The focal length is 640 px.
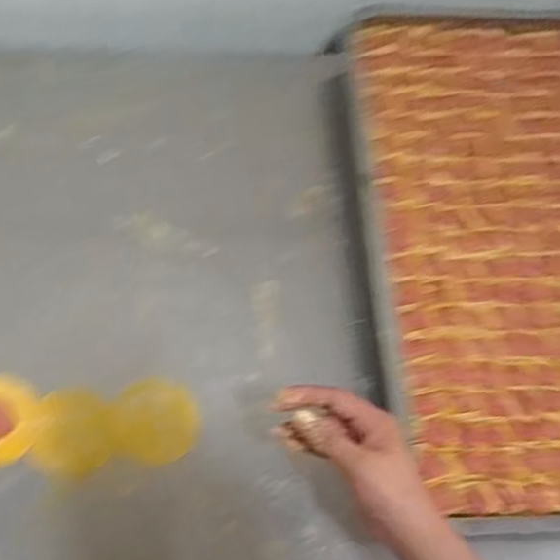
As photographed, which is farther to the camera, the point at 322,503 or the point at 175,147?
the point at 175,147

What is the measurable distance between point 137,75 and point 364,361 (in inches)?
16.95

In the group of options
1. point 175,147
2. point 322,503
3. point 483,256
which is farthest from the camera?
point 175,147

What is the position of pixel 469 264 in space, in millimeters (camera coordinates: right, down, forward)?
(181, -5, 705)

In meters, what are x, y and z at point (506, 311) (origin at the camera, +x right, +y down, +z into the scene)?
(0.212, 0.040, 0.683)

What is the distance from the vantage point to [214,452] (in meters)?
0.58

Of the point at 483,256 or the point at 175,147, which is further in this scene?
the point at 175,147

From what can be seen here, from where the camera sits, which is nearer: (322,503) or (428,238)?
(322,503)

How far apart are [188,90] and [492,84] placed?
332 mm

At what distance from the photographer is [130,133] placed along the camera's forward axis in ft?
2.58

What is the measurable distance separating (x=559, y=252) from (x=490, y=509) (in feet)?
0.88

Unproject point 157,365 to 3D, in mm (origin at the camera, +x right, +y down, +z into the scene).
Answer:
(-119, 84, 602)

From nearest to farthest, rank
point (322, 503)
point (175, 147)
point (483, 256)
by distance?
point (322, 503)
point (483, 256)
point (175, 147)

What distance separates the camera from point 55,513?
528mm

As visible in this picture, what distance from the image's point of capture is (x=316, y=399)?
474 mm

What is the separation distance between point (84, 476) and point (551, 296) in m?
0.50

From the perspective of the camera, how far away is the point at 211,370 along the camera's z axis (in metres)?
0.61

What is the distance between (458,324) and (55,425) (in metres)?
0.40

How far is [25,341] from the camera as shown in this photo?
592 mm

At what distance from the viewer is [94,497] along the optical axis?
1.793 ft

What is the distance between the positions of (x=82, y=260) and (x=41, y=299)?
0.06m

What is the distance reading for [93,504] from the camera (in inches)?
21.39

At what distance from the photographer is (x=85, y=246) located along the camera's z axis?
2.171 ft
